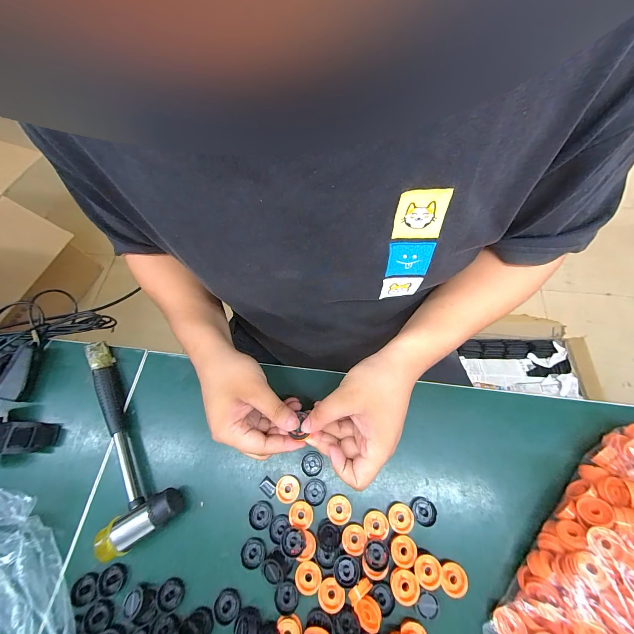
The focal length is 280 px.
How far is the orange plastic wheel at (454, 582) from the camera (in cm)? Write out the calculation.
Edge pixels: (454, 562), (454, 598)
Physical size ≈ 3.6 cm
Size in the image = 598 - 562 = 36 px
Distance from the camera = focal length * physical size / size in the image = 280 * 3.6 / 36 = 28.0 cm
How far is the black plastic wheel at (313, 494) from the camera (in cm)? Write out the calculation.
Edge pixels: (314, 478), (314, 506)
Physical size ≈ 3.1 cm
Size in the image = 506 - 478 = 28 px
Distance from the camera = focal length * physical size / size in the image = 280 * 3.1 / 28 = 31.0 cm
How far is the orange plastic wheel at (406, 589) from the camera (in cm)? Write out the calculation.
Edge pixels: (404, 569), (405, 606)
Physical size ≈ 3.6 cm
Size in the image = sqrt((405 - 404)^2 + (606 - 569)^2) = 37 px
Distance from the camera = focal length * physical size / size in the image = 280 * 3.6 / 37 = 27.2 cm
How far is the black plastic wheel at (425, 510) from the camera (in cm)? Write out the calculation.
Edge pixels: (424, 497), (424, 527)
Physical size ≈ 3.2 cm
Size in the image = 527 - 497 = 30 px
Distance from the camera = focal length * physical size / size in the image = 280 * 3.2 / 30 = 29.9 cm
